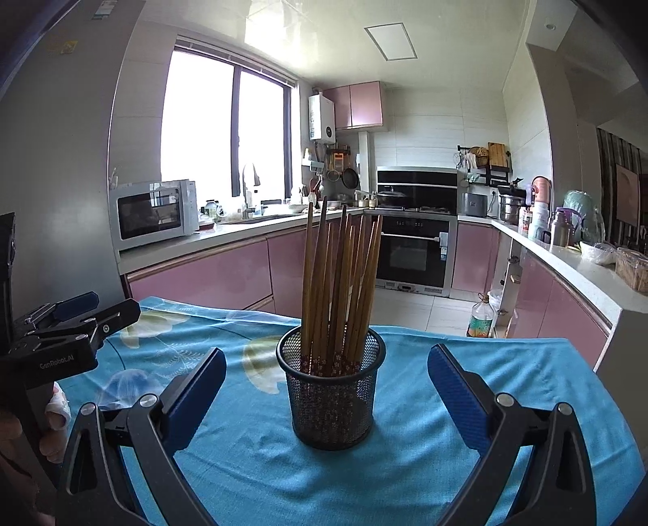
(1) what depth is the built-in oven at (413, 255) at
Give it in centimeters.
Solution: 224 cm
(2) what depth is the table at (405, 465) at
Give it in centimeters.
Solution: 17 cm
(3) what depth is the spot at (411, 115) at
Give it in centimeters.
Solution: 224 cm
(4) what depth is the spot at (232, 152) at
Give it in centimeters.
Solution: 168 cm
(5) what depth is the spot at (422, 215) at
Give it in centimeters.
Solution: 207 cm
